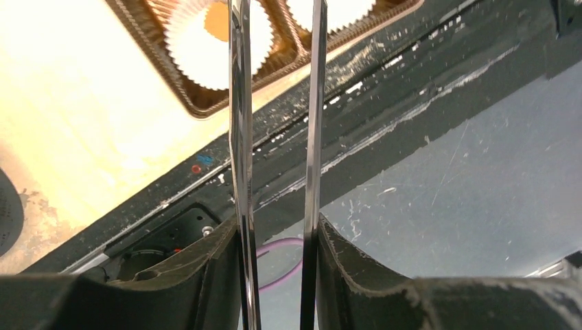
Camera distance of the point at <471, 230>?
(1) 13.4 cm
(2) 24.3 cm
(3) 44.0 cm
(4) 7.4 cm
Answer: 3
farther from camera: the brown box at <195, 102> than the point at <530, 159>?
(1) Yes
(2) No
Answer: 2
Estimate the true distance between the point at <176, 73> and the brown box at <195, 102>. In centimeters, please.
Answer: 2.5 cm
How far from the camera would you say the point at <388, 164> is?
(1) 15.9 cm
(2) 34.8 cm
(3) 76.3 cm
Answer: 2
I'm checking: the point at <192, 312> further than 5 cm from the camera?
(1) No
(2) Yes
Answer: 2
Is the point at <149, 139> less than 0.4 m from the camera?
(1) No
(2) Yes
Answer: 2
